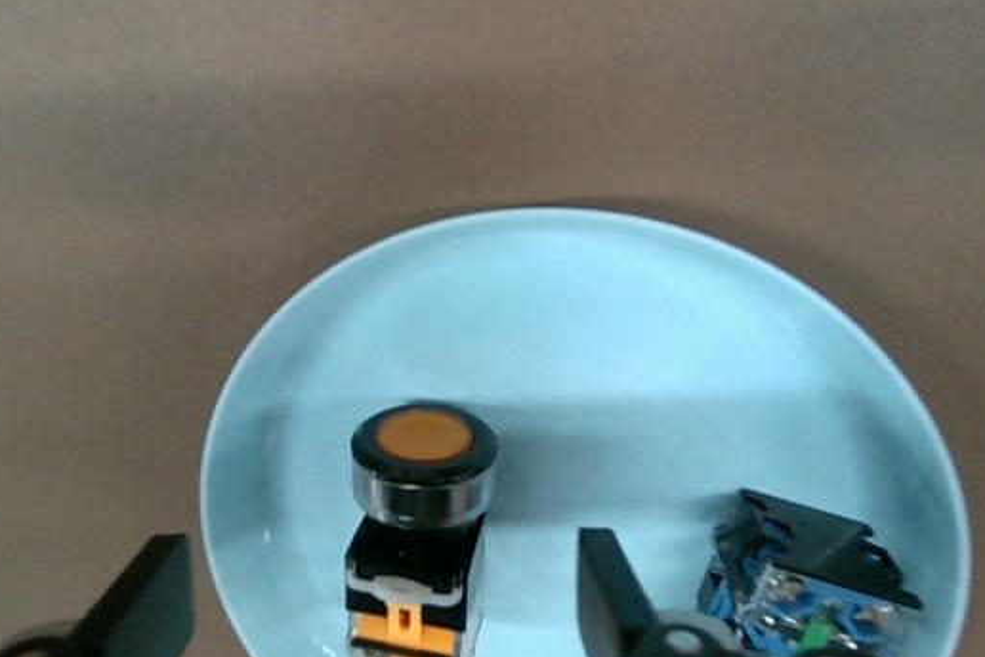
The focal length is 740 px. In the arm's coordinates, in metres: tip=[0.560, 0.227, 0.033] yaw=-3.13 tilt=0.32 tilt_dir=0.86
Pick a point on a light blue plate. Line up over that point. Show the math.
Light blue plate: at (651, 373)
Spot straight below the gripper: (394, 542)
Error right in the image ≈ 0.055 m
Error up in the image ≈ 0.030 m
Image right, in the arm's axes = (cos(yaw), sin(yaw)) = (cos(-3.13), sin(-3.13)) = (-1.000, -0.012)
Image up, in the arm's axes = (-sin(yaw), cos(yaw)) = (0.012, -1.000)
Move = error right * image right + error up * image up = 0.055 * (-1.000, -0.012) + 0.030 * (0.012, -1.000) = (-0.055, -0.031) m
Target = tip + move = (0.560, 0.227) + (-0.055, -0.031) = (0.505, 0.196) m
Length of the move = sqrt((-0.055)^2 + (-0.031)^2) = 0.063 m
Lined up before the move (within 0.02 m)? 0.063 >= 0.02, so no
